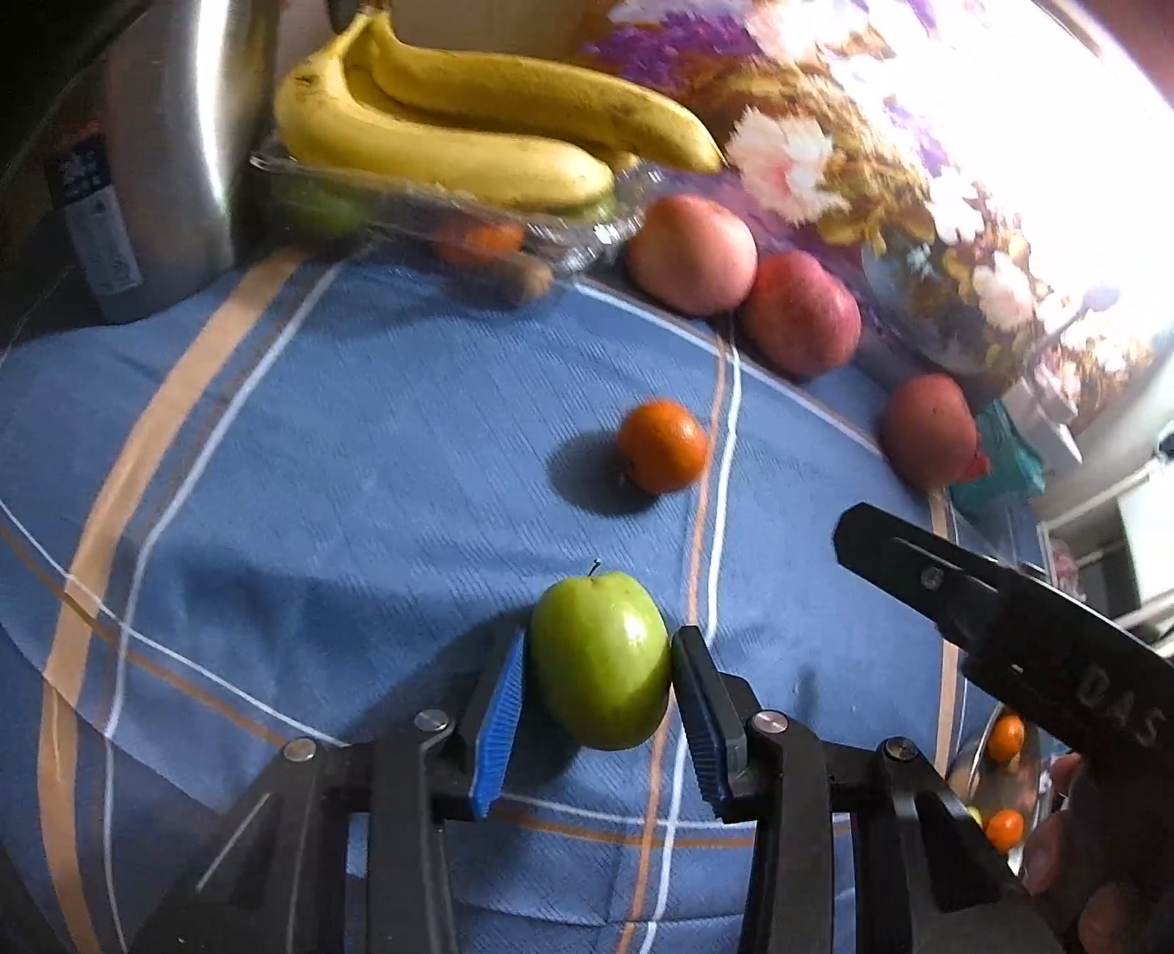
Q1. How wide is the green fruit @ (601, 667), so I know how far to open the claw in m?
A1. 0.036

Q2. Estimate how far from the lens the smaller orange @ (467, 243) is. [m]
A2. 0.164

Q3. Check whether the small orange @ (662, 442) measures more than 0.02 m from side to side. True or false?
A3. True.

